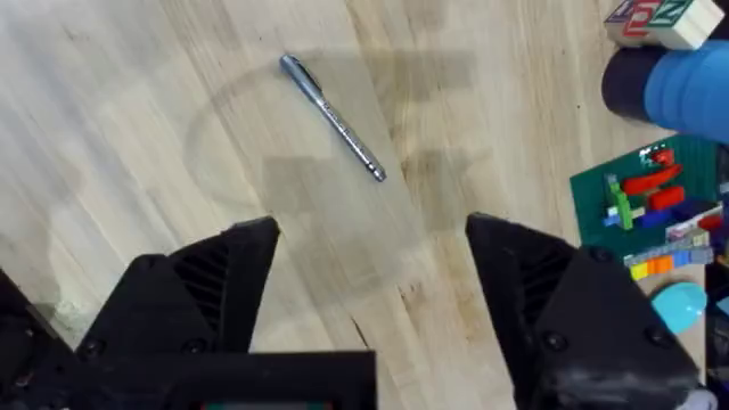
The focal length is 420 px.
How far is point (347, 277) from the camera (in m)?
0.44
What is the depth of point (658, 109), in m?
0.34
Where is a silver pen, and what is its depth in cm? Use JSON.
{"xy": [292, 66], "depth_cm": 34.7}
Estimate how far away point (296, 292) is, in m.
0.44
